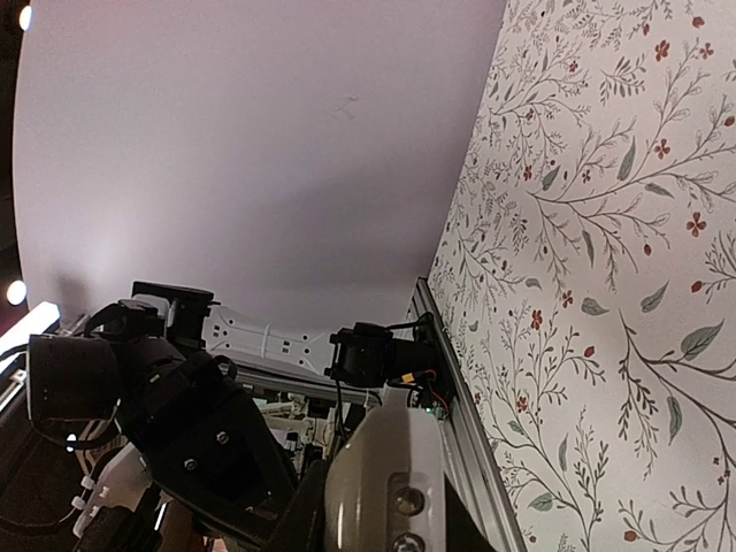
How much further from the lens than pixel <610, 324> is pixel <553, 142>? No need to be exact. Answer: 11 cm
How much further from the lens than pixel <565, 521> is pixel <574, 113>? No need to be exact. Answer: 9 cm
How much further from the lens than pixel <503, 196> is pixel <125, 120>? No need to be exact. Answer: 15 cm
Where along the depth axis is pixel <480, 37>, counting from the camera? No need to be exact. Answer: 57 cm
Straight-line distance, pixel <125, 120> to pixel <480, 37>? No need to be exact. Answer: 65 cm
